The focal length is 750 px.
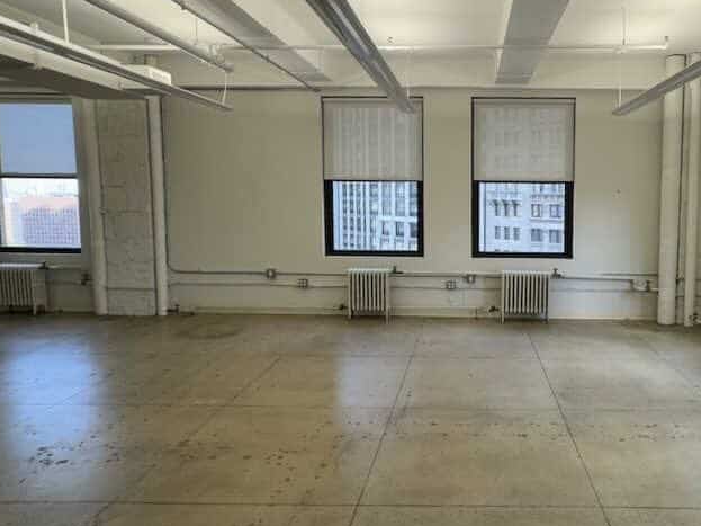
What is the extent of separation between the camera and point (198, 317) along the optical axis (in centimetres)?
955

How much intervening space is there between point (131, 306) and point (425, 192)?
4.04 m

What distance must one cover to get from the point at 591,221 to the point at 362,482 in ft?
20.2

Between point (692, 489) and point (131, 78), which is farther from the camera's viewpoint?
point (131, 78)

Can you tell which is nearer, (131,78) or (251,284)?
(131,78)

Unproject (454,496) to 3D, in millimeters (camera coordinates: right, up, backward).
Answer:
(528, -1188, -3700)

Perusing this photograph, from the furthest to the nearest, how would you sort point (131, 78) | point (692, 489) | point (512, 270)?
1. point (512, 270)
2. point (131, 78)
3. point (692, 489)

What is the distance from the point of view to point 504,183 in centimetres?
929

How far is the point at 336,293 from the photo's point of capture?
962 centimetres

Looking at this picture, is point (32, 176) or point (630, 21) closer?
point (630, 21)

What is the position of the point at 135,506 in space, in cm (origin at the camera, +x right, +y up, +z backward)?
(-106, -121, -367)

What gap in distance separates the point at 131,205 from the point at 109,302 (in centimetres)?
130

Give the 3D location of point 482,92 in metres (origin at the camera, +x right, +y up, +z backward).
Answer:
(1.61, 2.04, -9.20)

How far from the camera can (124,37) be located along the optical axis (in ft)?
26.5

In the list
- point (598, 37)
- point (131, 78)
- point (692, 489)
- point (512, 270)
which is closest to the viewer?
point (692, 489)

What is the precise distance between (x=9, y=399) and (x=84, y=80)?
2746 mm

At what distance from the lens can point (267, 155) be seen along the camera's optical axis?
9.60 metres

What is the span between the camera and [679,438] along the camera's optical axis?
14.9 feet

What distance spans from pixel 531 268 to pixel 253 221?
11.7 feet

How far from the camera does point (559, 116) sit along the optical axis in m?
9.13

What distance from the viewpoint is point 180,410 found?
5367mm

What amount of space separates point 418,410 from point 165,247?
5417 millimetres

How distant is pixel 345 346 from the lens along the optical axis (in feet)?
25.1
